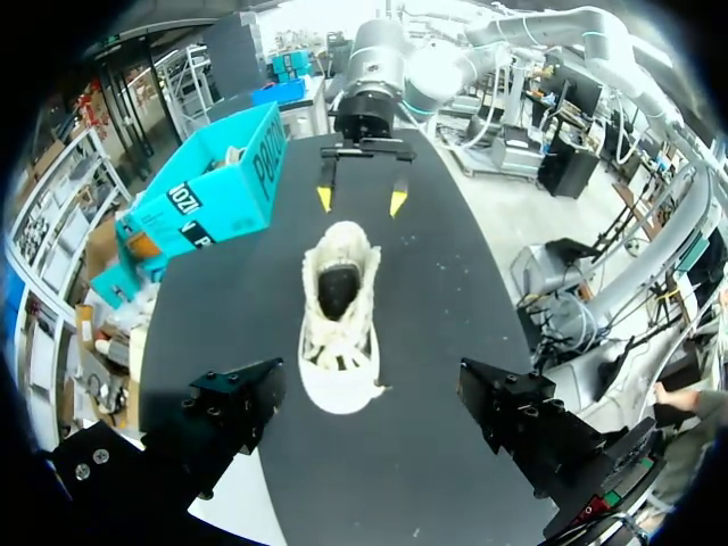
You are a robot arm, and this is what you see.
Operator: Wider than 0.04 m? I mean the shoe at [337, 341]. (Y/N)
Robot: Y
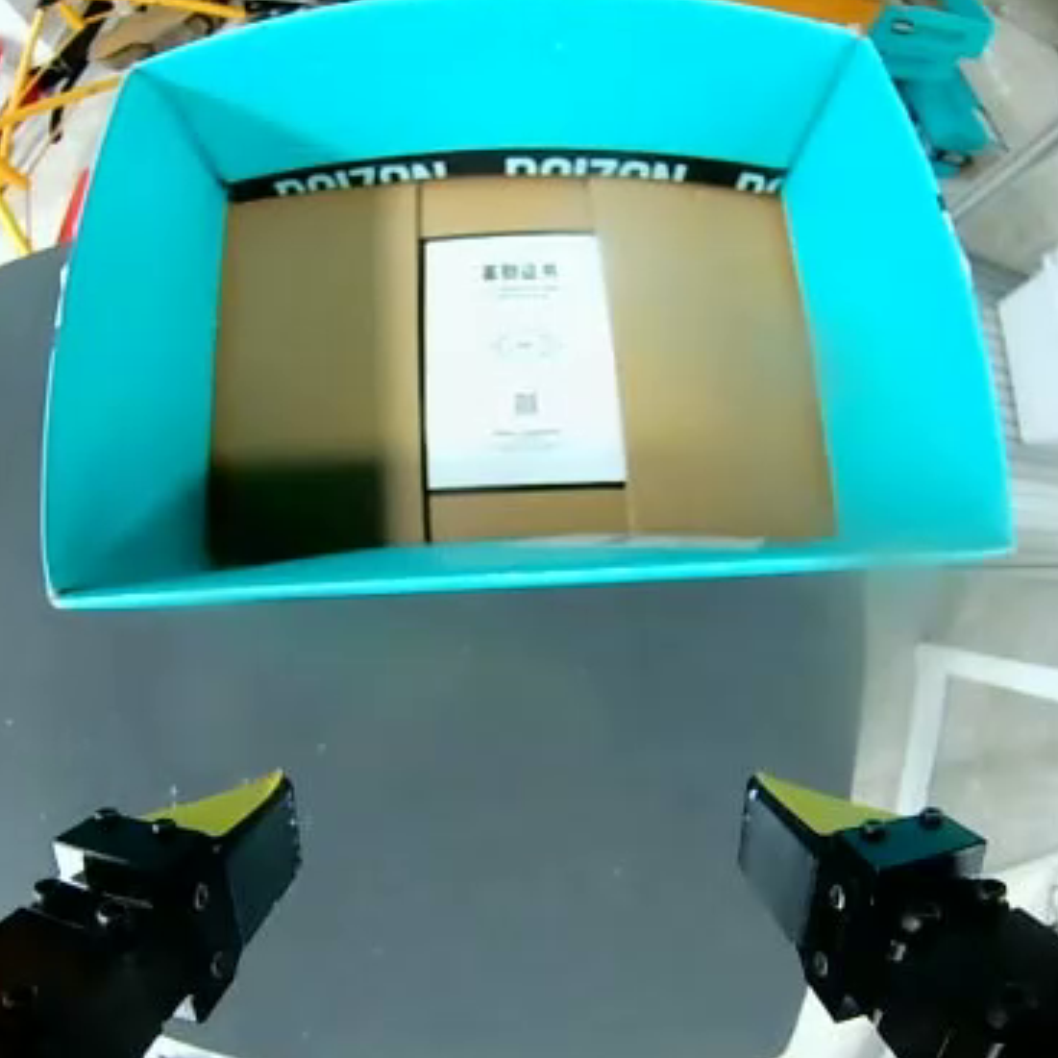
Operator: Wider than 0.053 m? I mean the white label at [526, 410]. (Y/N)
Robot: Y
